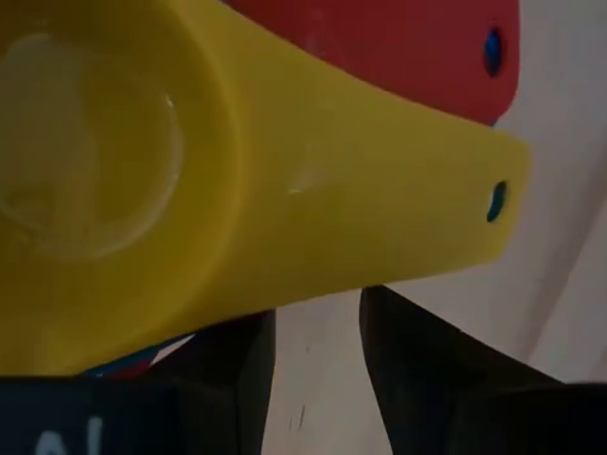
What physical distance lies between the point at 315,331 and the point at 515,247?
0.092 meters

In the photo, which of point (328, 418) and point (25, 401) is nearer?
point (25, 401)

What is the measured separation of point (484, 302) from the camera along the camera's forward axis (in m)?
0.181

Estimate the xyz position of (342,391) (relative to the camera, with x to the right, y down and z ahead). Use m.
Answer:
(0.016, 0.069, 0.173)

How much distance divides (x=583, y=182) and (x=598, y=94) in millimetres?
35

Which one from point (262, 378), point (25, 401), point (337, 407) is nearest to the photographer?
point (25, 401)

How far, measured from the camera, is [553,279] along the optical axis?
0.189m

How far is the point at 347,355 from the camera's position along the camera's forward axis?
0.549ft

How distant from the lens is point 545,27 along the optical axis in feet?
0.485

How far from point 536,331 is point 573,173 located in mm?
76

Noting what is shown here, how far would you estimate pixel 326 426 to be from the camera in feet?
0.580

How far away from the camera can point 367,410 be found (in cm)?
18.1

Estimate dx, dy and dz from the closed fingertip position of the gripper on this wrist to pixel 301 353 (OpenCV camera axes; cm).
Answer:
(-0.7, 2.9, 5.1)

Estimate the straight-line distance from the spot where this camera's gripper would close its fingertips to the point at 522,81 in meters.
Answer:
0.112

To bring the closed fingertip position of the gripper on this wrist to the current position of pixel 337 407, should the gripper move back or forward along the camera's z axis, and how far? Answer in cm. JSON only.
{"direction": "forward", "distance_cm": 6.5}

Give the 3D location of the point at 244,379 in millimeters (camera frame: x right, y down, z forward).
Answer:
(-9, 23, 62)

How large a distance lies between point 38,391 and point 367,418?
6.82 inches

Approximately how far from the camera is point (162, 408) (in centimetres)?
3.4

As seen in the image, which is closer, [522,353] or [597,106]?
[597,106]

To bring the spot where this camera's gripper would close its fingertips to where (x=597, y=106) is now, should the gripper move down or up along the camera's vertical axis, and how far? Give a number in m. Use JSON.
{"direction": "up", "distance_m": 0.068}

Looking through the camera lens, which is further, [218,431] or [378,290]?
[378,290]

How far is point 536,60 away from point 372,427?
0.164 metres

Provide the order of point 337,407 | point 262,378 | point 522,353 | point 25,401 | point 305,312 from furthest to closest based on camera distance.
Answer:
point 522,353
point 337,407
point 305,312
point 262,378
point 25,401

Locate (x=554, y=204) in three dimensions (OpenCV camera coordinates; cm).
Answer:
(10.5, -1.0, 17.5)

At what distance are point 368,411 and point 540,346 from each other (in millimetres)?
92

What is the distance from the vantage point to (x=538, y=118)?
0.521ft

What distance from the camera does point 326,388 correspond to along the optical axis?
170 mm
